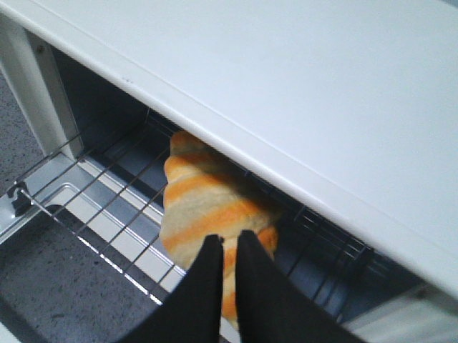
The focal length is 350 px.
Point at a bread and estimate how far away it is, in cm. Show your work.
Pixel: (209, 196)
Endpoints: (174, 261), (252, 184)
Size in the image = sqrt((252 - 174)^2 + (261 - 184)^2) = 110 px
True size ≈ 7.2 cm
Distance = focal length * true size / size in the image = 350 * 7.2 / 110 = 22.9 cm
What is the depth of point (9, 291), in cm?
28.5
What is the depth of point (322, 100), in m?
0.173
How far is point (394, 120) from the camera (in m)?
0.172
